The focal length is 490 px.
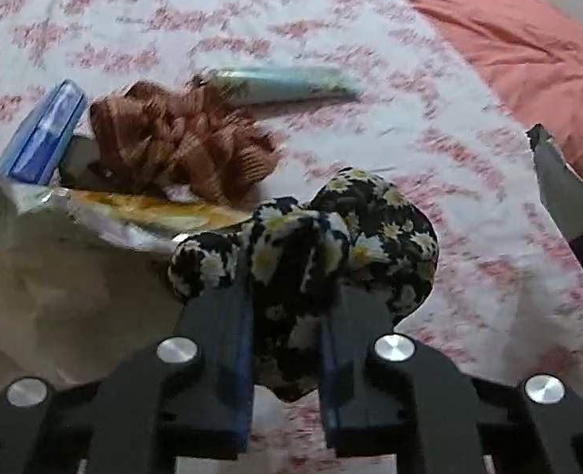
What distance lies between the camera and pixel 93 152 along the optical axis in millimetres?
215

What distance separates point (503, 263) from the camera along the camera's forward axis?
247mm

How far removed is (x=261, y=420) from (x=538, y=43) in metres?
1.22

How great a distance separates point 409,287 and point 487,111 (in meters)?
0.27

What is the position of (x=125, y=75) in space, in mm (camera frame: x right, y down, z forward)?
(-112, -105, 301)

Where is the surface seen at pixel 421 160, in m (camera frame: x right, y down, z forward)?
(0.080, -0.045, 0.292)

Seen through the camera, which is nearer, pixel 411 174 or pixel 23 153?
pixel 23 153

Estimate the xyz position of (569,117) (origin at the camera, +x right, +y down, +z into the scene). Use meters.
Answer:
(0.548, -0.211, 0.826)

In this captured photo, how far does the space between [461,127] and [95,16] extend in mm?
301

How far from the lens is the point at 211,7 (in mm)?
384

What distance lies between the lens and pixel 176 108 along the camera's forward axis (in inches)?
8.91

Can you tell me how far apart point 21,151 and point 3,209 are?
47 millimetres

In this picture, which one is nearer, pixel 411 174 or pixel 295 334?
pixel 295 334

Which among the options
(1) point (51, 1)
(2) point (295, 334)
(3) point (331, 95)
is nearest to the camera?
(2) point (295, 334)

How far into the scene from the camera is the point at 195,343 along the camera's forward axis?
0.08m

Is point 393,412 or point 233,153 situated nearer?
point 393,412

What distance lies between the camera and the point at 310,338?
4.16 inches

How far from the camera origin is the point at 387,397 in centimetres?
7.6

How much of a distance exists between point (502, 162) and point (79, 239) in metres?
0.26

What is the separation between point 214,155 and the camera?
0.21 m

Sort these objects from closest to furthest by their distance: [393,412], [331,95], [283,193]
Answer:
[393,412] < [283,193] < [331,95]

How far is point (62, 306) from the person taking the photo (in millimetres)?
158

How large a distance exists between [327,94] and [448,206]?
0.11 metres
